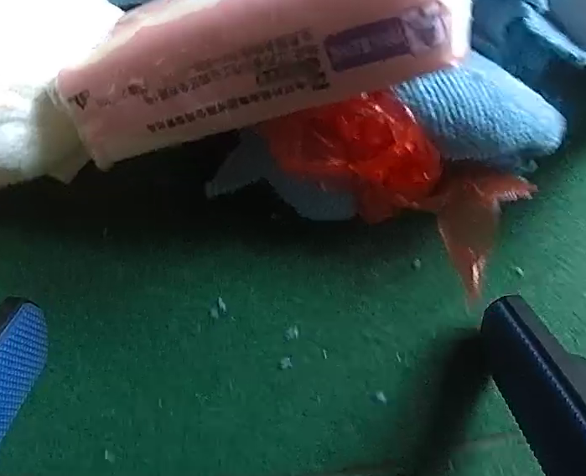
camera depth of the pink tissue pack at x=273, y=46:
7.8 cm.
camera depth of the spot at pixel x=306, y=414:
10.8 cm.
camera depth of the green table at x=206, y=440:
10.5 cm.
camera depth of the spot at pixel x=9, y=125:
8.7 cm.
